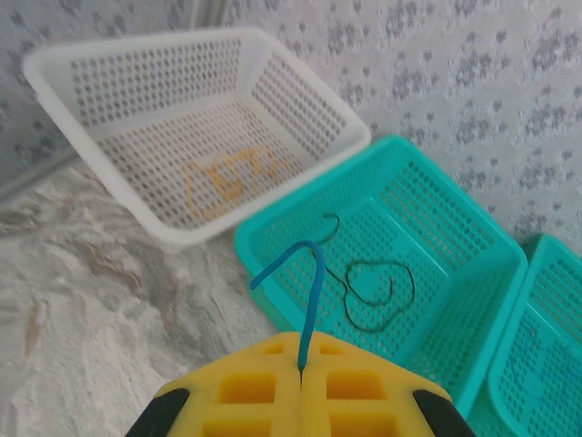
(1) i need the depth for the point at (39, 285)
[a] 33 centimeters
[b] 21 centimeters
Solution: a
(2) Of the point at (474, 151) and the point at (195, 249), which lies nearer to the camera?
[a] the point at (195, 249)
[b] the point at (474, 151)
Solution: a
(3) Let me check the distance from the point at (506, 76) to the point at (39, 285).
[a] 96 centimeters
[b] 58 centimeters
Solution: b
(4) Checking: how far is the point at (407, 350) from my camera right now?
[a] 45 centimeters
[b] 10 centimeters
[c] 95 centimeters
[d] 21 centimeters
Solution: a
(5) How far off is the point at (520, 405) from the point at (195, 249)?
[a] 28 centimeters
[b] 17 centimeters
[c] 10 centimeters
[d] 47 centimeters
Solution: d
